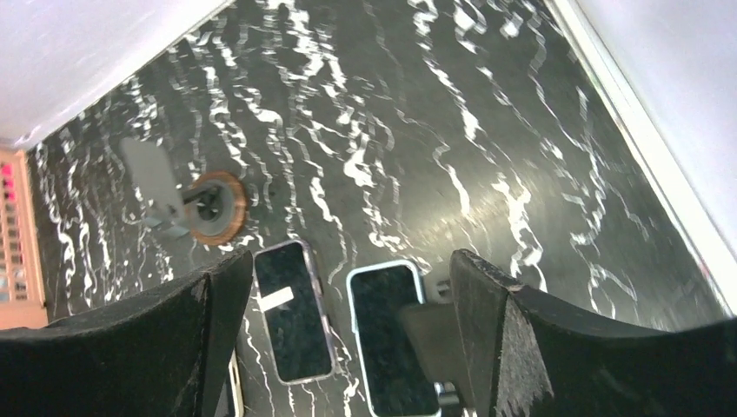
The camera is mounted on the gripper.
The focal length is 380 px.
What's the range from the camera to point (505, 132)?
0.361 m
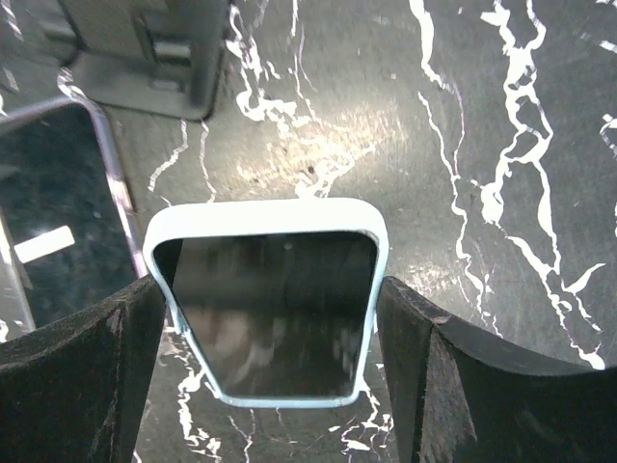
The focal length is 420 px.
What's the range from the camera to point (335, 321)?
0.144 m
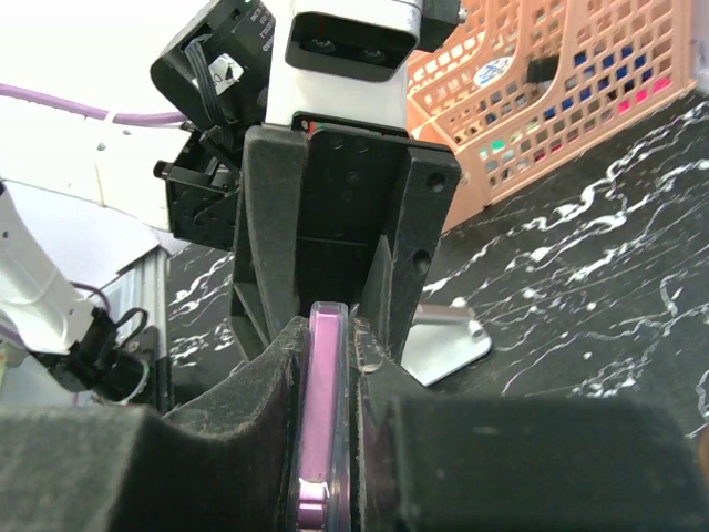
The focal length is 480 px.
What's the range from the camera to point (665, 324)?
0.381 m
